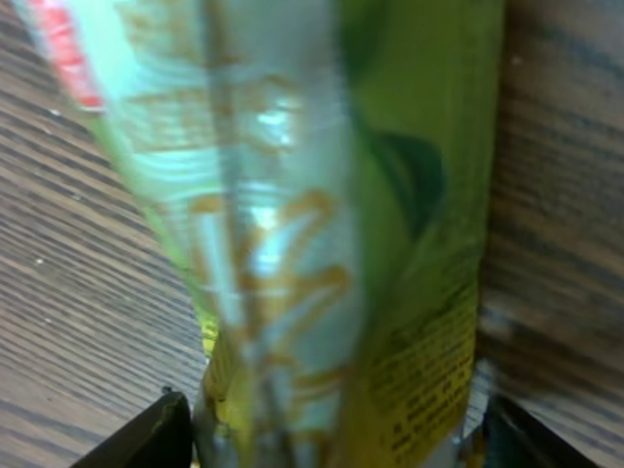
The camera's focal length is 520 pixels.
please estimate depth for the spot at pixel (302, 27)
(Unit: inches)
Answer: I'd estimate 2.4 in.
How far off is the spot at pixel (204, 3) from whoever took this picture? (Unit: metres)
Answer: The depth is 0.061 m.
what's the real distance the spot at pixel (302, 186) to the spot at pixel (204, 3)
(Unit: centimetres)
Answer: My estimate is 2.4 cm.
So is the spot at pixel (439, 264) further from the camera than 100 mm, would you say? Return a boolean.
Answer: false
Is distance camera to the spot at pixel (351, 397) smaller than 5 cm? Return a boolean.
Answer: false
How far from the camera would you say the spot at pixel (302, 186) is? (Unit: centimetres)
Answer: Looks like 6.6 cm.
